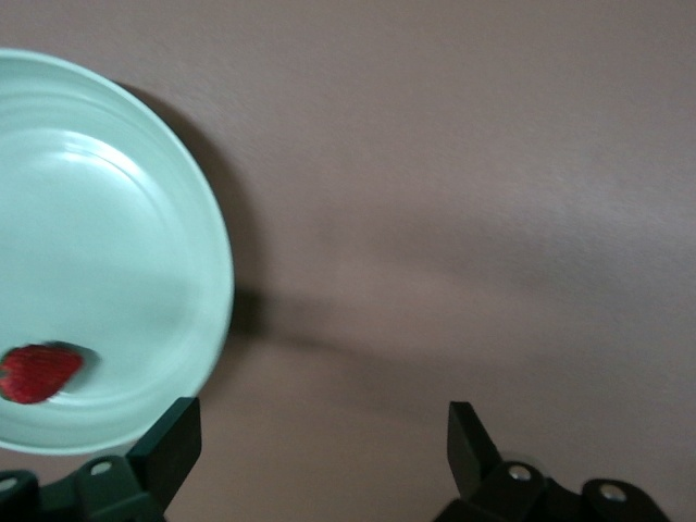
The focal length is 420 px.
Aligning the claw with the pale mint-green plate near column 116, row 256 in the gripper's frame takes 11.3 cm to the left and 6.2 cm up.
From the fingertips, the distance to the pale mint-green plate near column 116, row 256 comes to 14.3 cm.
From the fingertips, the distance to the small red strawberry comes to 16.0 cm.
